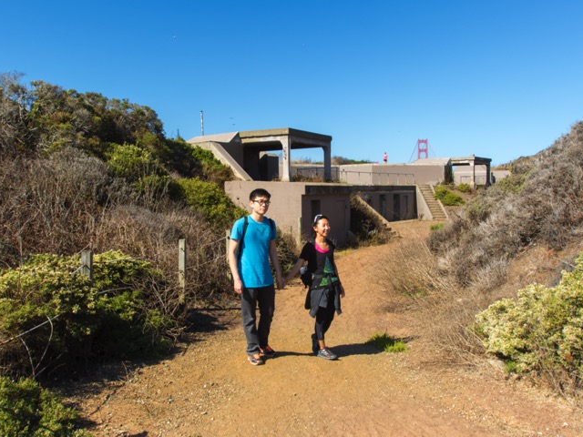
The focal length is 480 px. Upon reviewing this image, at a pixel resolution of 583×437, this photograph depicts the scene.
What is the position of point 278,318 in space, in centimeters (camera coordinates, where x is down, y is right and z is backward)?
(171, -23, -829)

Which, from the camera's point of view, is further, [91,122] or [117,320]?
[91,122]

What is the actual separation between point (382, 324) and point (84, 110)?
43.2ft

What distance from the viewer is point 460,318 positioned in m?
5.77

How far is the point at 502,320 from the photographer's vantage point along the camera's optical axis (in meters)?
4.87

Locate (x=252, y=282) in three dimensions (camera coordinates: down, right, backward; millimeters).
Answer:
(642, -387, -4846)

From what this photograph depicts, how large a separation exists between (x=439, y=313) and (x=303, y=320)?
2193mm

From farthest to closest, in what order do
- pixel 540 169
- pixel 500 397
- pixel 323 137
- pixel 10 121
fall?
pixel 323 137 → pixel 10 121 → pixel 540 169 → pixel 500 397

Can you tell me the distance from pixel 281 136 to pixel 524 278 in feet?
45.0

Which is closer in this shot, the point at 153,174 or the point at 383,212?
the point at 153,174

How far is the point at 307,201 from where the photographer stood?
1628cm

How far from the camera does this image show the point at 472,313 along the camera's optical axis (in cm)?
579

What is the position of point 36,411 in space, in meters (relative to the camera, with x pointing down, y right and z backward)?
(1.38, -1.82, -3.47)

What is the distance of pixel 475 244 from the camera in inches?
350

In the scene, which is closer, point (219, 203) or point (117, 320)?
point (117, 320)

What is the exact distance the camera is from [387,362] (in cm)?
549

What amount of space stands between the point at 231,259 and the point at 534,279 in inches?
171

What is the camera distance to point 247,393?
4401 millimetres

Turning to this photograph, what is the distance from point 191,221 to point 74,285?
6273mm

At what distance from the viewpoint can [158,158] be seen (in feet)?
56.9

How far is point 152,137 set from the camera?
18155 mm

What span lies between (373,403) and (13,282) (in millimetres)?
3578

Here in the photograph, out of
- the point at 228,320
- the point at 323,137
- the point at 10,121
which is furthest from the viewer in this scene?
the point at 323,137
